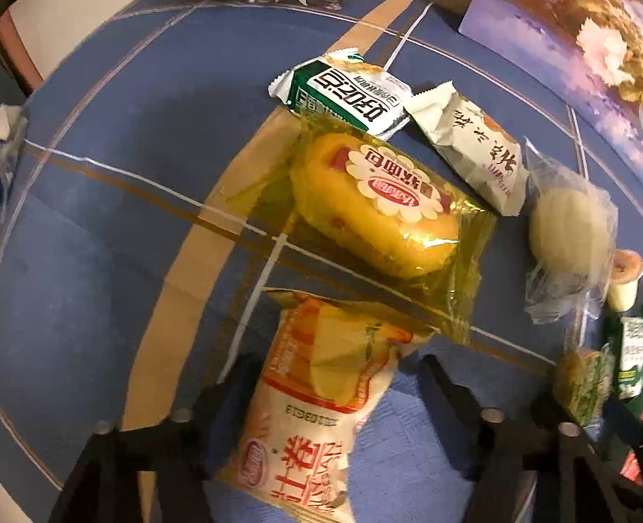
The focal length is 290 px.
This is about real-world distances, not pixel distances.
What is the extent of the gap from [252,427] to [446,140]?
0.524 feet

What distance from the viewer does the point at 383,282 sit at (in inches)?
5.01

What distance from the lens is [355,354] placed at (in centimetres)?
8.2

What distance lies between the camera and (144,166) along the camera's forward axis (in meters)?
0.14

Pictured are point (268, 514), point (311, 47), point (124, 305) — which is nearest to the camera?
point (268, 514)

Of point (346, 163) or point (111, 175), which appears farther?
point (111, 175)

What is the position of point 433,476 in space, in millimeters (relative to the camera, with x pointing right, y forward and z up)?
(54, 102, -103)

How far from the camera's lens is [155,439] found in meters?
0.06

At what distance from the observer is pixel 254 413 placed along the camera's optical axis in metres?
0.08

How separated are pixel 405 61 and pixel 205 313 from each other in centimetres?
22.2

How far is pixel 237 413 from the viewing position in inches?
3.31

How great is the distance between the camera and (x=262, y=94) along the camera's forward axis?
157 mm

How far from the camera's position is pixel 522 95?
0.609 feet

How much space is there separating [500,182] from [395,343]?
109 millimetres

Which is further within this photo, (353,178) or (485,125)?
(485,125)

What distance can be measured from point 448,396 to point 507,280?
0.09 m

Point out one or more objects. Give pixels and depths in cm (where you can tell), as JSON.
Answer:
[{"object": "orange-and-white chip packet", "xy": [307, 412], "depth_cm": 7.8}, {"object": "yellow soft-bread pack", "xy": [373, 207], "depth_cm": 9.7}, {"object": "cream packet", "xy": [476, 150], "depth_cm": 13.2}, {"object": "green-and-white packet", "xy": [345, 94], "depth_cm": 12.7}, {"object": "blue tablecloth", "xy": [102, 243], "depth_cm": 12.5}, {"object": "clear-wrapped round bun", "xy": [569, 234]}]

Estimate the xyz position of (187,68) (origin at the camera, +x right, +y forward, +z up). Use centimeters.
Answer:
(-10.3, 16.6, 15.0)
